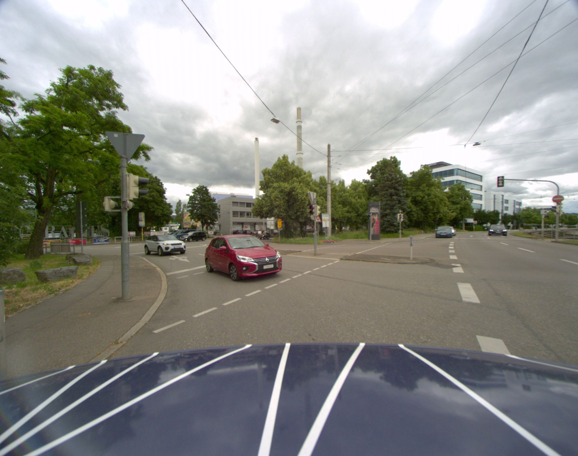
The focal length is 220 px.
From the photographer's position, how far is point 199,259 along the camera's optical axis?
1446 cm

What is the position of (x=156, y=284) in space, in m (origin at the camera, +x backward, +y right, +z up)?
(-7.55, -4.60, -1.96)

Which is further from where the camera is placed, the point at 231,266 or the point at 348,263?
the point at 348,263

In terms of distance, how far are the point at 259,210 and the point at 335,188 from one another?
2367 centimetres

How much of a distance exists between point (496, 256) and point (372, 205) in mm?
18257

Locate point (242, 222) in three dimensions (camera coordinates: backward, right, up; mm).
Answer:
(-77774, -16676, 1757)

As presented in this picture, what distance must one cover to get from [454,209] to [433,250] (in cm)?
6309

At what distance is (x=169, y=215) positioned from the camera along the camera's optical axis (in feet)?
137

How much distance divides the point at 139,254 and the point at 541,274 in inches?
993

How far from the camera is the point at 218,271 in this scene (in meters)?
7.79

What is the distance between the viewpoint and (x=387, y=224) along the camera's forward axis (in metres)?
33.1

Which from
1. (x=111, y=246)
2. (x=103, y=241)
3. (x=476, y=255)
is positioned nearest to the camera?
(x=476, y=255)

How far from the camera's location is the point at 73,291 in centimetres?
627

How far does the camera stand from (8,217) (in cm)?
473

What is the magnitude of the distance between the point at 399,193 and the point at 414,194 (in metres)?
12.4

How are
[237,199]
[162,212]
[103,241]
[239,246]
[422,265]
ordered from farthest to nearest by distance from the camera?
[237,199], [162,212], [103,241], [239,246], [422,265]

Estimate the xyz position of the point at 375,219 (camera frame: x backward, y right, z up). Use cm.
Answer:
(-2782, 1084, 105)

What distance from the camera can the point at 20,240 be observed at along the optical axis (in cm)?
489

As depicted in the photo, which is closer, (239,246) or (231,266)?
(231,266)

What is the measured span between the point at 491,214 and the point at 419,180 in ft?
186

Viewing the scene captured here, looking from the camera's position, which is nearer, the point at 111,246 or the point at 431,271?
the point at 431,271

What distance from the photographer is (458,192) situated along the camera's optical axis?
64.9 m

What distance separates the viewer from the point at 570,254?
32.3 feet
